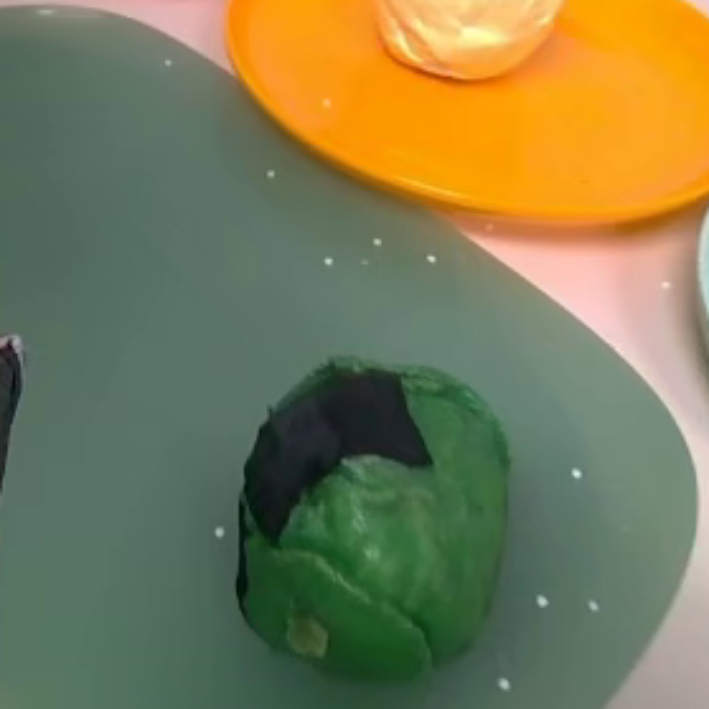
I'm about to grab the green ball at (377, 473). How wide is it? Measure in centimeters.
About 4.9cm
